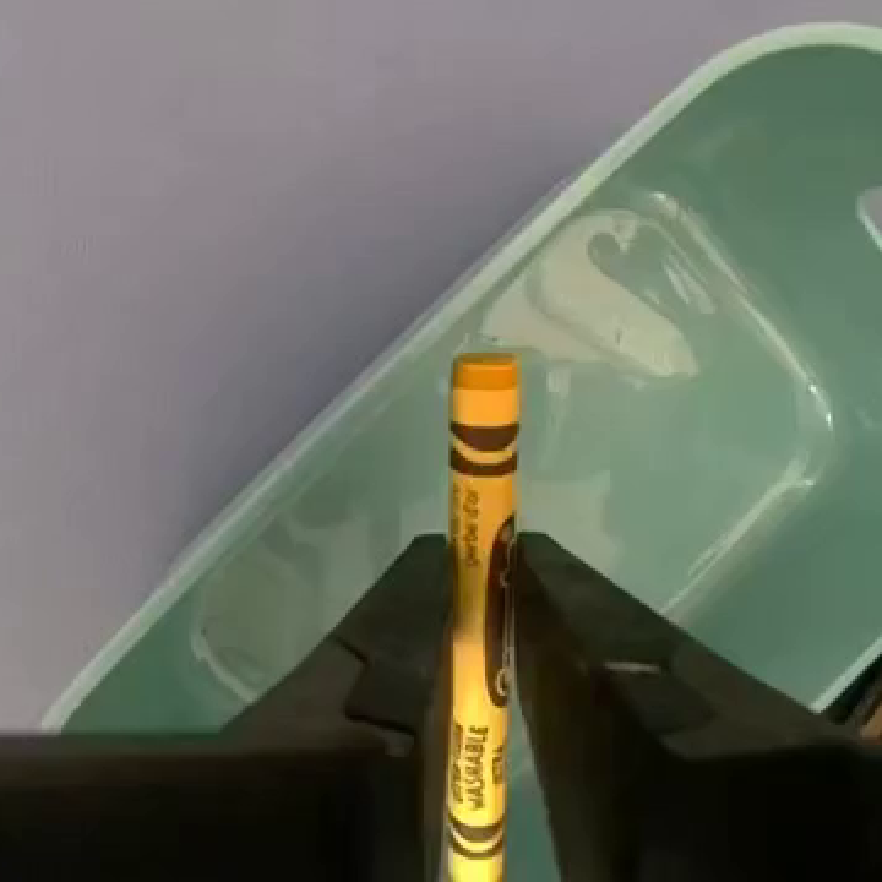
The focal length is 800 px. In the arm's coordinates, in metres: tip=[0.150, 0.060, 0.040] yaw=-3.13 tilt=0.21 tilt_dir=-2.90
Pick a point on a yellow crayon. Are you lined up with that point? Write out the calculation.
Yellow crayon: pixel (478, 589)
Spot straight below the gripper: (420, 458)
Offset right in the image ≈ -0.005 m (measured in the arm's xy plane; from this camera angle, the point appears right of the landing spot)
Offset up in the image ≈ 0.002 m
Image right, in the arm's axes = (cos(yaw), sin(yaw)) = (cos(-3.13), sin(-3.13)) = (-1.000, -0.012)
Image up, in the arm's axes = (-sin(yaw), cos(yaw)) = (0.012, -1.000)
Move = offset right × image right + offset up × image up = -0.005 × (-1.000, -0.012) + 0.002 × (0.012, -1.000) = (0.005, -0.002) m
Goal = tip + move = (0.150, 0.060) + (0.005, -0.002) = (0.155, 0.058) m
Length of the move = √(0.005² + (-0.002)²) = 0.005 m
Lined up (within 0.02 m)? 0.005 < 0.02, so yes
